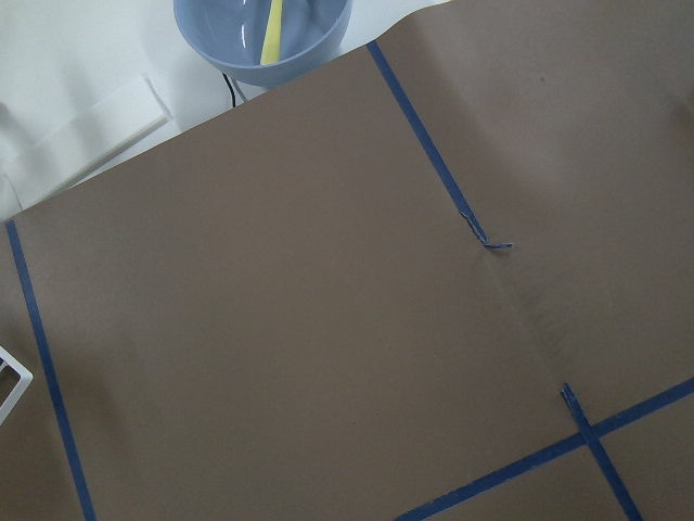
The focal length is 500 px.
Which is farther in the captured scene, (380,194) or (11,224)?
(11,224)

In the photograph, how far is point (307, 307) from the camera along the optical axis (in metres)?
0.442

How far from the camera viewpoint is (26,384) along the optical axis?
1.498 feet

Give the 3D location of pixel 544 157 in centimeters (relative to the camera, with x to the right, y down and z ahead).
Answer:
(17.3, -9.3, 44.3)

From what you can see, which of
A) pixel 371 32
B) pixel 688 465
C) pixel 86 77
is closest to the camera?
pixel 688 465

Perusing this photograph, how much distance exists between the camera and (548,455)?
15.32 inches

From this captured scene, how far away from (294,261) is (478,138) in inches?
7.86

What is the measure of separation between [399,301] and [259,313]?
124mm

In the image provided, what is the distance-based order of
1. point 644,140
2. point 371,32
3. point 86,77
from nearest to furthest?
point 644,140 < point 371,32 < point 86,77

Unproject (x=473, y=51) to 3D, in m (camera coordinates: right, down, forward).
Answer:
(0.119, -0.200, 0.476)

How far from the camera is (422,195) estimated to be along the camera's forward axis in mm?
450

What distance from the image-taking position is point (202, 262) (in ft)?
1.526

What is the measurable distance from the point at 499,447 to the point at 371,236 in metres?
0.202

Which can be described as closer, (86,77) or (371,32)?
(371,32)

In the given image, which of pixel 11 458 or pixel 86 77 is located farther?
pixel 86 77

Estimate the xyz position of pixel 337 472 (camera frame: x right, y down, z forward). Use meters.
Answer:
(-0.008, 0.169, 0.407)

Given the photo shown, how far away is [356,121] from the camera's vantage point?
18.75 inches

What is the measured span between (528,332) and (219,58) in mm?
432

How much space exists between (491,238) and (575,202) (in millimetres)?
77

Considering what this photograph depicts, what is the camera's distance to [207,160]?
1.602 feet

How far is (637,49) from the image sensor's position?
1.491ft

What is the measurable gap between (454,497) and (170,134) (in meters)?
0.490

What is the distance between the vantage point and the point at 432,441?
403mm
